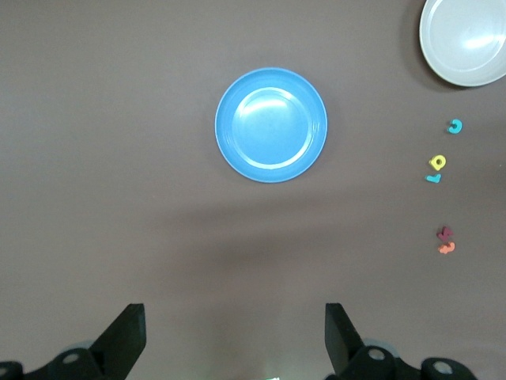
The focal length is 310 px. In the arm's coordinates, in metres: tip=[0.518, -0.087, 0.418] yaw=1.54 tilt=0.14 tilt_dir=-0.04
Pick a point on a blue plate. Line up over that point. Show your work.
Blue plate: pixel (271, 115)
Going straight down, the gripper lands at: (249, 177)
Offset right in the picture ~ 0.041 m
Offset up in the picture ~ 0.110 m
Picture right, in the arm's axes = (cos(yaw), sin(yaw)) = (cos(1.54), sin(1.54)) = (0.031, 1.000)
Picture up, in the arm's axes = (-sin(yaw), cos(yaw)) = (-1.000, 0.031)
Move = offset right * picture right + offset up * picture up = 0.041 * (0.031, 1.000) + 0.110 * (-1.000, 0.031) = (-0.109, 0.044) m
New position = tip + move = (0.518, -0.087) + (-0.109, 0.044) = (0.409, -0.043) m
Distance to move = sqrt((-0.109)**2 + 0.044**2) = 0.118 m
Lined up before moving (within 0.02 m)? 0.118 >= 0.02, so no
